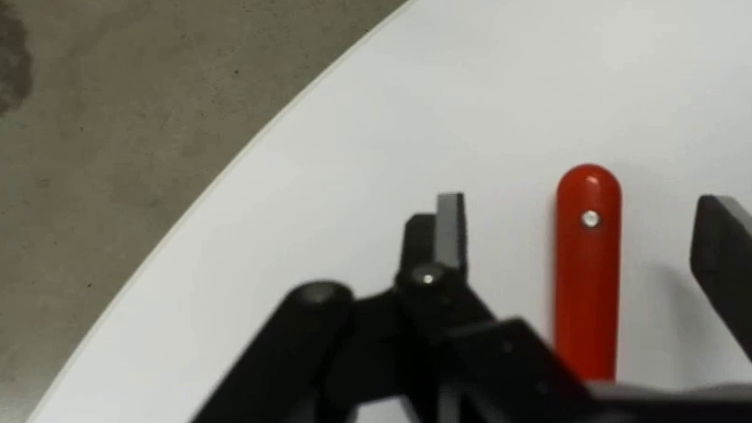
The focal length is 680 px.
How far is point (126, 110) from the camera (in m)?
1.02
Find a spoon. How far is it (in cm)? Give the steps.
Pixel: (588, 277)
Endpoints: (553, 272), (619, 273)
Size in the image = sqrt((619 - 553)^2 + (273 - 272)^2) = 66 px
Physical size ≈ 1.8 cm
Depth = focal length * physical size / size in the image = 680 * 1.8 / 66 = 18.5 cm
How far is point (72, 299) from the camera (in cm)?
95.1
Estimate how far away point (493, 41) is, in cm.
21.5
